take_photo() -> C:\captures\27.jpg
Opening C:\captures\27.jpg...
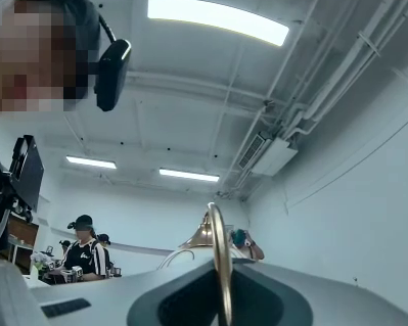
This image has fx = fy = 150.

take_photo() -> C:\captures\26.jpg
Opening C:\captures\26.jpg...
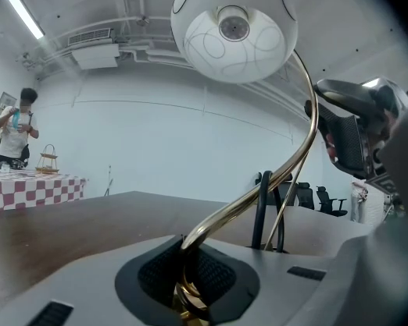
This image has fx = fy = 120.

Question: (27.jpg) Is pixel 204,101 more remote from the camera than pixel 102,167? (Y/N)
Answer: N.

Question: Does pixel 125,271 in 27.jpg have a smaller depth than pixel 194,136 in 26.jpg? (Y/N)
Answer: N.

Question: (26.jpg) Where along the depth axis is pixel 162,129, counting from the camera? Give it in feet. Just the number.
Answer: 5.9

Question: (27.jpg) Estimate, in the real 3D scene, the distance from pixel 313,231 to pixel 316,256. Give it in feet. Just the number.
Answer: 1.2

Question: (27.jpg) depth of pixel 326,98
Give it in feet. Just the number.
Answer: 4.4

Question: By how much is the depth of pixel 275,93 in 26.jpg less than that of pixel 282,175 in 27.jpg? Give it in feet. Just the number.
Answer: 2.3

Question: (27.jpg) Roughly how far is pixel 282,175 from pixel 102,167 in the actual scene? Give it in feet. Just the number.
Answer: 14.0

